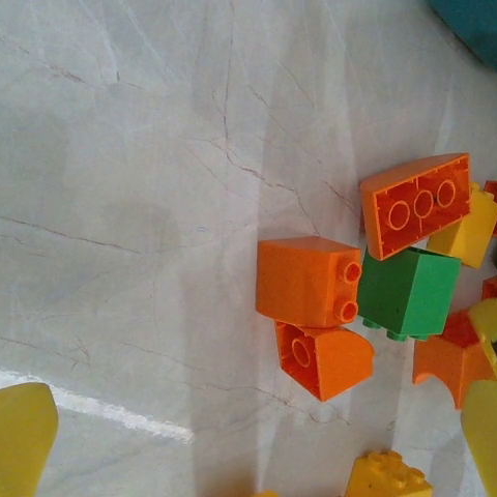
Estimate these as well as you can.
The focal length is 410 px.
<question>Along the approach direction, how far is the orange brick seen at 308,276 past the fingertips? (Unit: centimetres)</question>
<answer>7.1 cm</answer>
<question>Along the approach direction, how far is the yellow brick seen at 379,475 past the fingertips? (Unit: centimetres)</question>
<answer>7.8 cm</answer>
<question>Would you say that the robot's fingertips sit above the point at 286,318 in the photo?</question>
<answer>no</answer>
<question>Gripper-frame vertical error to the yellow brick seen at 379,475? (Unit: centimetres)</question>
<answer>down by 13.9 cm</answer>
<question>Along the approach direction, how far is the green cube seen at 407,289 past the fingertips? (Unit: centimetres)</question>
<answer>8.7 cm</answer>
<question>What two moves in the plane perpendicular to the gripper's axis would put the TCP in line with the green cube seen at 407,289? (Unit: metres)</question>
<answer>right by 0.068 m / down by 0.023 m</answer>
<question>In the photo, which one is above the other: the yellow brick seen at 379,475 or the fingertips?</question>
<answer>the fingertips</answer>
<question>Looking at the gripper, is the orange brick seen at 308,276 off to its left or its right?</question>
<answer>right</answer>
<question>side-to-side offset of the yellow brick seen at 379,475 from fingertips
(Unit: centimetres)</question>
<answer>right by 6.9 cm</answer>
